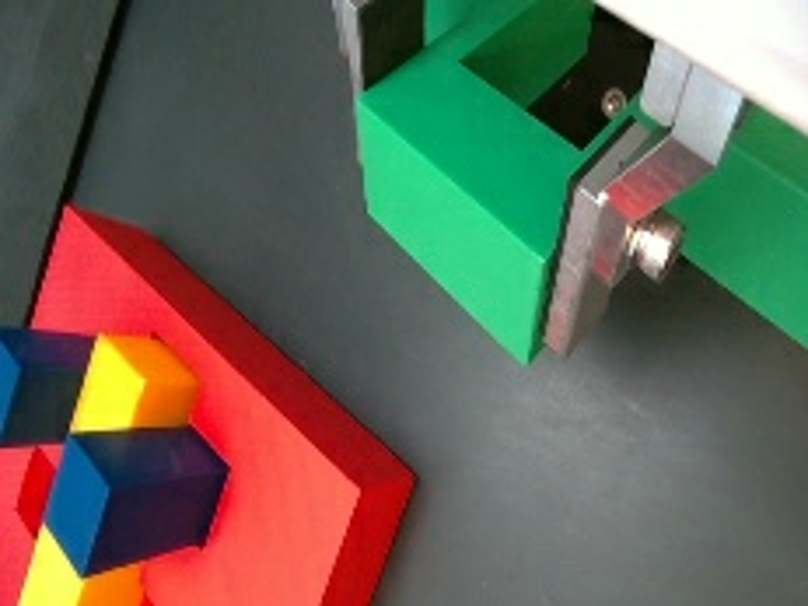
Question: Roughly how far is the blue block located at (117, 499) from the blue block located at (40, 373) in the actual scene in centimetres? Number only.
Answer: 7.1

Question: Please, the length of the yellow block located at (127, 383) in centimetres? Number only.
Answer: 5.0

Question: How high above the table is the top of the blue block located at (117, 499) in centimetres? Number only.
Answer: 10.9

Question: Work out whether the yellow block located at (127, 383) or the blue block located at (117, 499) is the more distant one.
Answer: yellow block

